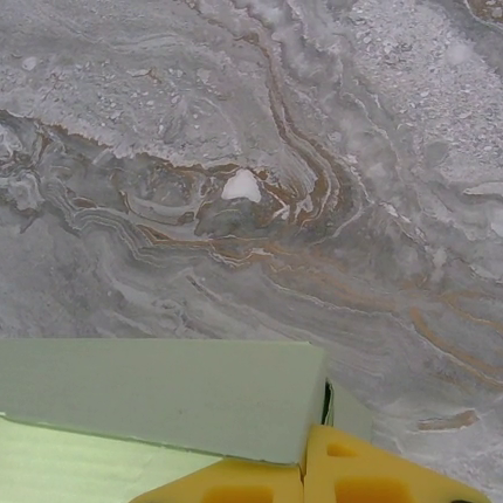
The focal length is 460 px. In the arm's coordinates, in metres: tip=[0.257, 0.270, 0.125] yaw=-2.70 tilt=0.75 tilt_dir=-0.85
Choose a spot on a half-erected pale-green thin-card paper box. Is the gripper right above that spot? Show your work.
Half-erected pale-green thin-card paper box: at (48, 432)
Spot straight below the gripper: (364, 429)
Offset right in the picture: about -0.052 m
Offset up in the picture: about 0.006 m
Picture right, in the arm's axes = (cos(yaw), sin(yaw)) = (cos(-2.70), sin(-2.70)) = (-0.904, -0.427)
Picture up, in the arm's axes = (-sin(yaw), cos(yaw)) = (0.427, -0.904)
Move = offset right * picture right + offset up * picture up = -0.052 * (-0.904, -0.427) + 0.006 * (0.427, -0.904) = (0.050, 0.017) m
Target = tip + move = (0.257, 0.270) + (0.050, 0.017) = (0.307, 0.287) m
Length of the move = sqrt(0.050^2 + 0.017^2) = 0.053 m
Lined up (within 0.02 m)? 0.053 >= 0.02, so no
